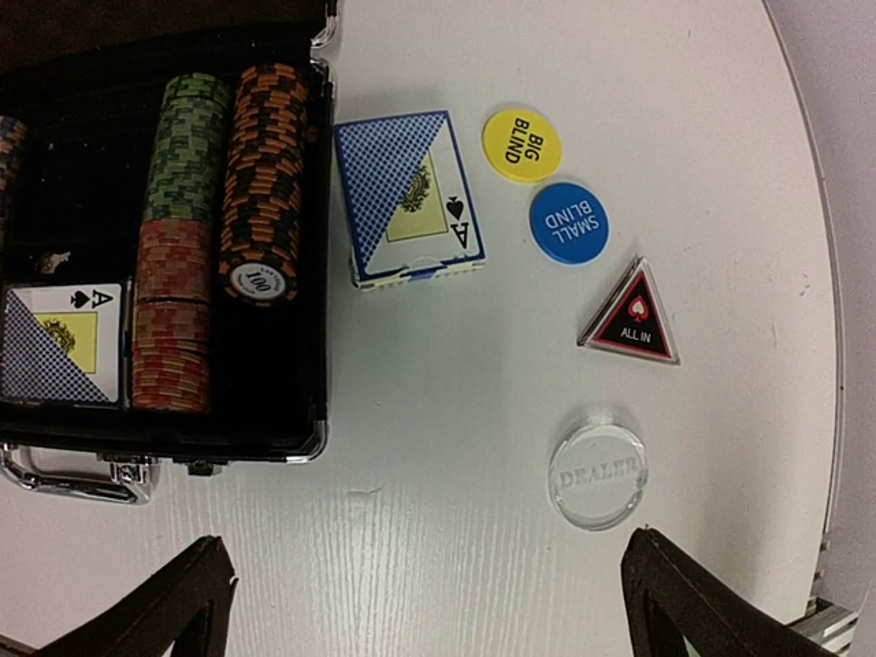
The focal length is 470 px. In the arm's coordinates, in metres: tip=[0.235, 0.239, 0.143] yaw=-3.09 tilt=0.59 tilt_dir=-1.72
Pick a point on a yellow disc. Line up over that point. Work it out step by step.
Yellow disc: pixel (522, 144)
Going straight down, the gripper lands at: (388, 461)
Offset right in the image ≈ 0.080 m
Offset up in the image ≈ 0.181 m
Image right, in the arm's axes = (cos(yaw), sin(yaw)) = (cos(-3.09), sin(-3.09)) = (-0.999, -0.052)
Image up, in the arm's axes = (-sin(yaw), cos(yaw)) = (0.052, -0.999)
Move = offset right · image right + offset up · image up = 0.080 · (-0.999, -0.052) + 0.181 · (0.052, -0.999) = (-0.071, -0.185) m
Target = tip + move = (0.235, 0.239) + (-0.071, -0.185) = (0.164, 0.054) m
Length of the move = √((-0.071)² + (-0.185)²) = 0.198 m
Lined up before the move (within 0.02 m)? 0.198 ≥ 0.02, so no
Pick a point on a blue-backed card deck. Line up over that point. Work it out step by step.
Blue-backed card deck: pixel (412, 219)
Going straight down, the gripper lands at: (388, 461)
Offset right in the image ≈ 0.012 m
Offset up in the image ≈ 0.123 m
Image right, in the arm's axes = (cos(yaw), sin(yaw)) = (cos(-3.09), sin(-3.09)) = (-0.999, -0.052)
Image up, in the arm's axes = (-sin(yaw), cos(yaw)) = (0.052, -0.999)
Move = offset right · image right + offset up · image up = 0.012 · (-0.999, -0.052) + 0.123 · (0.052, -0.999) = (-0.006, -0.124) m
Target = tip + move = (0.235, 0.239) + (-0.006, -0.124) = (0.229, 0.115) m
Length of the move = √((-0.006)² + (-0.124)²) = 0.124 m
Lined up before the move (within 0.02 m)? 0.124 ≥ 0.02, so no
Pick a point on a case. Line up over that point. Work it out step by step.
Case: pixel (86, 103)
Going straight down, the gripper lands at: (388, 461)
Offset right in the image ≈ -0.181 m
Offset up in the image ≈ 0.198 m
Image right, in the arm's axes = (cos(yaw), sin(yaw)) = (cos(-3.09), sin(-3.09)) = (-0.999, -0.052)
Image up, in the arm's axes = (-sin(yaw), cos(yaw)) = (0.052, -0.999)
Move = offset right · image right + offset up · image up = -0.181 · (-0.999, -0.052) + 0.198 · (0.052, -0.999) = (0.191, -0.188) m
Target = tip + move = (0.235, 0.239) + (0.191, -0.188) = (0.426, 0.051) m
Length of the move = √(0.191² + (-0.188)²) = 0.268 m
Lined up before the move (within 0.02 m)? 0.268 ≥ 0.02, so no
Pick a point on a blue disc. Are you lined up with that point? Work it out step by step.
Blue disc: pixel (567, 218)
Going straight down, the gripper lands at: (388, 461)
Offset right in the image ≈ 0.105 m
Offset up in the image ≈ 0.135 m
Image right, in the arm's axes = (cos(yaw), sin(yaw)) = (cos(-3.09), sin(-3.09)) = (-0.999, -0.052)
Image up, in the arm's axes = (-sin(yaw), cos(yaw)) = (0.052, -0.999)
Move = offset right · image right + offset up · image up = 0.105 · (-0.999, -0.052) + 0.135 · (0.052, -0.999) = (-0.098, -0.140) m
Target = tip + move = (0.235, 0.239) + (-0.098, -0.140) = (0.137, 0.099) m
Length of the move = √((-0.098)² + (-0.140)²) = 0.171 m
Lined up (within 0.02 m)? 0.171 ≥ 0.02, so no
